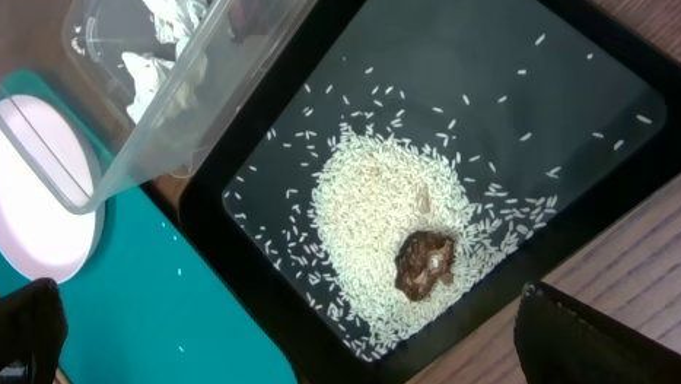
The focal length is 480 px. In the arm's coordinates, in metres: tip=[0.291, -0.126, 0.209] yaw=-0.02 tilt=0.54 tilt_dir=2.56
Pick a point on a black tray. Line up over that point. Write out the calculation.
Black tray: at (672, 95)
Going straight down, the gripper lands at: (452, 144)
Error right in the picture ≈ 0.102 m
Error up in the picture ≈ 0.034 m
Picture right, in the arm's axes = (cos(yaw), sin(yaw)) = (cos(-0.02), sin(-0.02)) = (1.000, -0.020)
Picture up, in the arm's axes = (-sin(yaw), cos(yaw)) = (0.020, 1.000)
Move = error right × picture right + error up × picture up = 0.102 × (1.000, -0.020) + 0.034 × (0.020, 1.000) = (0.103, 0.032) m
Target = tip + move = (0.291, -0.126) + (0.103, 0.032) = (0.394, -0.094) m
Length of the move = √(0.103² + 0.032²) = 0.108 m
Lined up before the move (within 0.02 m)? 0.108 ≥ 0.02, so no
